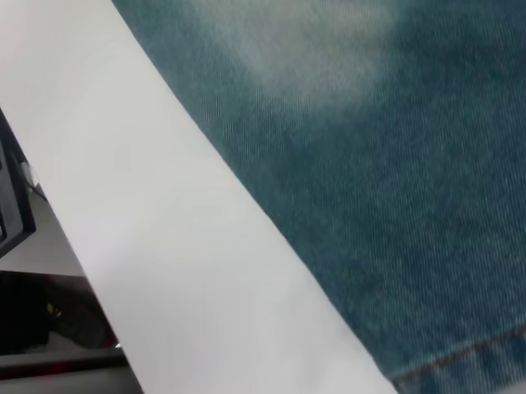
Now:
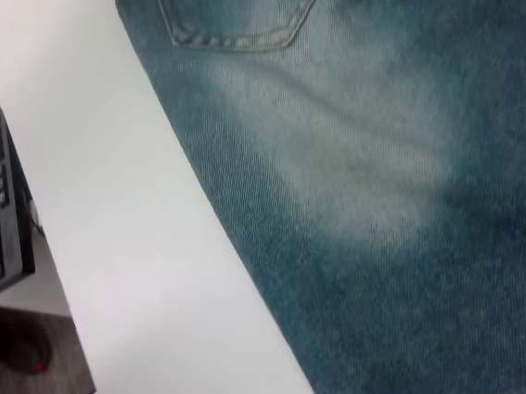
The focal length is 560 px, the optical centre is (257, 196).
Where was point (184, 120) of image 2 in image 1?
[144, 25]
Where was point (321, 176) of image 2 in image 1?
[279, 51]
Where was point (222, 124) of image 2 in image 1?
[180, 21]
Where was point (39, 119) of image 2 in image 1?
[8, 54]
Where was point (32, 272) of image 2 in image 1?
[34, 230]
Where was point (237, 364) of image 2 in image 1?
[221, 242]
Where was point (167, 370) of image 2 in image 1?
[158, 260]
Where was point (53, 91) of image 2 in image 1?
[18, 25]
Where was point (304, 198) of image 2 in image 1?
[266, 76]
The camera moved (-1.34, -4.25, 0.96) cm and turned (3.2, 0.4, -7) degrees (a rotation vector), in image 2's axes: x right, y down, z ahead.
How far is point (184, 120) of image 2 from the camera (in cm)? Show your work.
Match in image 1: (144, 25)
Lens distortion: small
Without the rotation = (144, 25) rotated by (-3.2, -0.4, 7) degrees = (161, 46)
Disparity in y = 46 − 120 = -74 px
Pixels from centre = 46 − 196 = -150 px
Depth = (focal length × move down − pixels from centre × move ahead) / disparity = (560 × (-4.25) − (-150) × 0.96) / (-74) = (-2380 − (-144)) / (-74) = -2236 / (-74) = 30.2 cm
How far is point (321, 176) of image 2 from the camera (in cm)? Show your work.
Match in image 1: (279, 51)
Lens distortion: small
Without the rotation = (279, 51) rotated by (-3.2, -0.4, 7) degrees = (290, 87)
Disparity in y = 87 − 176 = -89 px
Pixels from centre = 87 − 196 = -109 px
Depth = (focal length × move down − pixels from centre × move ahead) / disparity = (560 × (-4.25) − (-109) × 0.96) / (-89) = (-2380 − (-104.64)) / (-89) = -2275.36 / (-89) = 25.6 cm
